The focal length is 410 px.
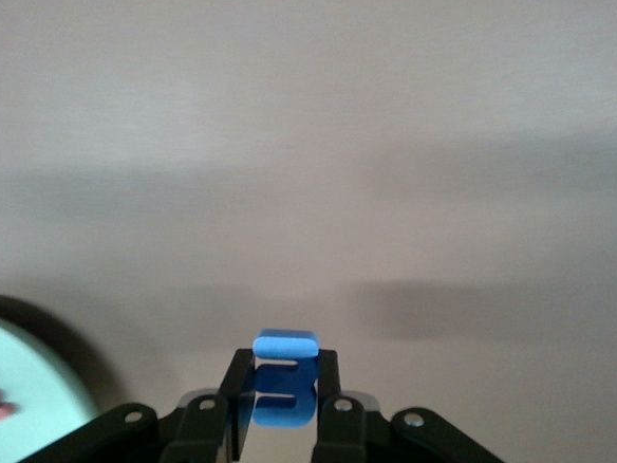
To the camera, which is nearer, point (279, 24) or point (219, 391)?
point (219, 391)

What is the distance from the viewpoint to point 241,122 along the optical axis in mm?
226

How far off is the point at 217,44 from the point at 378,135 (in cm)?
9.9

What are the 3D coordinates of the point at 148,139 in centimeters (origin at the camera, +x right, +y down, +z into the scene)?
(-9.2, -5.3, 23.4)

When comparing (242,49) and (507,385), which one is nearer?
(242,49)

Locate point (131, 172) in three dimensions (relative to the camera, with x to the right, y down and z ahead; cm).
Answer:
(-10.4, -3.4, 23.9)

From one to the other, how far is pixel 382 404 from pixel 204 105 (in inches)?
8.10

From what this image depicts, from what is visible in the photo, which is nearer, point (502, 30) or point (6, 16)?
point (502, 30)

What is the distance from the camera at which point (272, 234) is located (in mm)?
237

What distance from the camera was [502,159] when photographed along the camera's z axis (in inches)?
8.40

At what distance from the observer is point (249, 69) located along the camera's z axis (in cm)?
21.9

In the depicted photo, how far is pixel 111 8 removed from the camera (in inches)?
8.72

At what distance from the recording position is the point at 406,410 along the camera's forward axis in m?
0.11

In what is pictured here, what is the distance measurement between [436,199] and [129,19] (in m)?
0.19

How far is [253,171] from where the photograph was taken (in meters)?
0.23

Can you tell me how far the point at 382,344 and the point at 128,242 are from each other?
165mm

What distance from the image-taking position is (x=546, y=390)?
0.776 ft

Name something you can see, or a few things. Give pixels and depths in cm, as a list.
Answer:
- small blue letter [284, 378]: 14.7 cm
